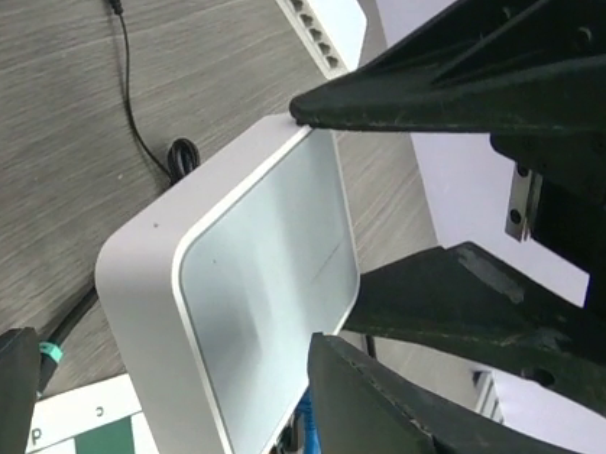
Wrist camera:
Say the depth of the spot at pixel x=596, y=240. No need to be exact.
about 22 centimeters
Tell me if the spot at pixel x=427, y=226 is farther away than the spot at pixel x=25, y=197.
yes
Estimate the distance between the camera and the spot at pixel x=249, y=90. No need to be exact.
about 43 centimeters
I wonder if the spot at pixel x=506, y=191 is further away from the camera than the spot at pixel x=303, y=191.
yes
